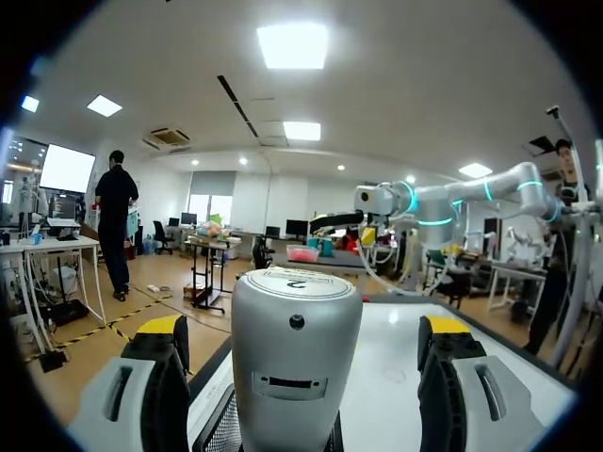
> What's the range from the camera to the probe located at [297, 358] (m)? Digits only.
0.05
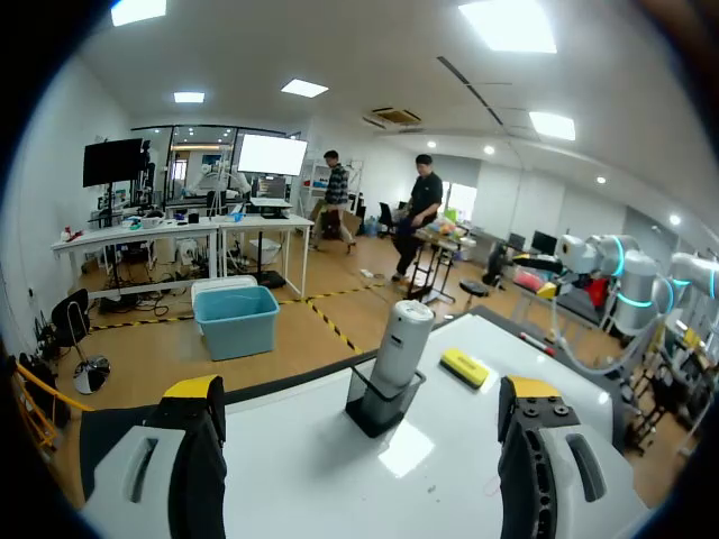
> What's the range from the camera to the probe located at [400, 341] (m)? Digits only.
0.24
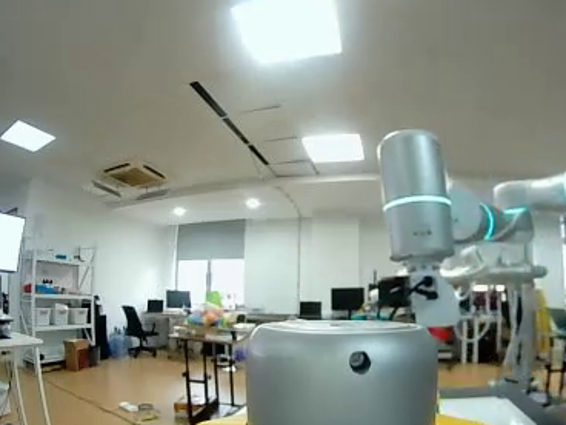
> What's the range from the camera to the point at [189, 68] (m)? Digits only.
2.23
